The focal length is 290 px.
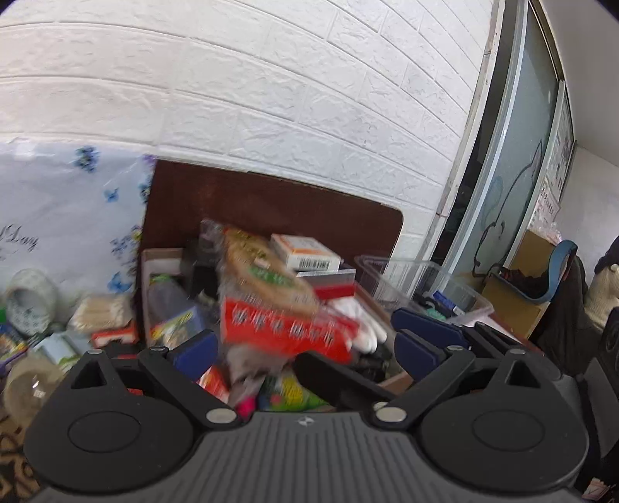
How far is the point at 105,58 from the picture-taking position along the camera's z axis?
0.720ft

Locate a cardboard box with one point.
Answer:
(158, 264)

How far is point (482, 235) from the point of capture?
3.084 feet

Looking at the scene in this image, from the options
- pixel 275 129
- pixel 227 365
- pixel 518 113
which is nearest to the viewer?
pixel 227 365

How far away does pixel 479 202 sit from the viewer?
2.539 ft

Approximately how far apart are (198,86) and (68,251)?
276mm

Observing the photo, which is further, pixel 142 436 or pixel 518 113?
pixel 518 113

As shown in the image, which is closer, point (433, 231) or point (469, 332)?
point (469, 332)

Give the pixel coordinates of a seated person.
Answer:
(602, 294)

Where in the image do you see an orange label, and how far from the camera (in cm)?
(305,252), 35.5 cm

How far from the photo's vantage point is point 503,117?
66.7 cm

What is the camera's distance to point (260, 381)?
0.222 m

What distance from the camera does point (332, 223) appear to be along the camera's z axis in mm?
492

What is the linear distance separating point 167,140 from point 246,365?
298 millimetres

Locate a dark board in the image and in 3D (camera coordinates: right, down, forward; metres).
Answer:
[271, 200], at (-0.050, -0.090, 0.413)

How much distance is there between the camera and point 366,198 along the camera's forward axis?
0.513m

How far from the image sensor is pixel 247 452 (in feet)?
0.156

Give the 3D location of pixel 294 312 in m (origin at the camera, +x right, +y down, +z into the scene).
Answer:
(-0.008, 0.039, 0.224)

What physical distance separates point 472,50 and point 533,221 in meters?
1.070

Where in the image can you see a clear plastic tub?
(418, 282)

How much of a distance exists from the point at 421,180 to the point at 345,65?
0.346 meters

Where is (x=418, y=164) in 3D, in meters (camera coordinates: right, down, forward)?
(0.260, -0.225, 0.600)
